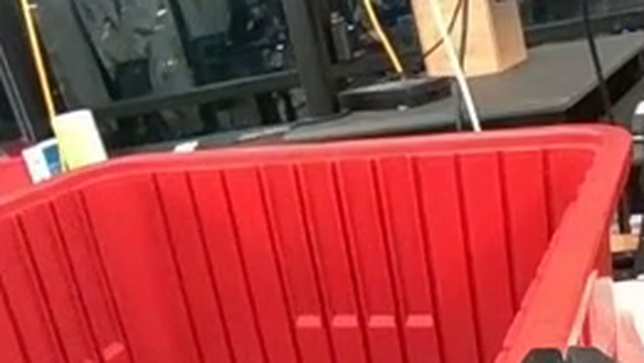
distant one of point (72, 324), point (65, 40) = point (65, 40)
distant one of point (546, 55), point (57, 248) = point (546, 55)
distant one of point (8, 258), point (603, 151) = point (8, 258)
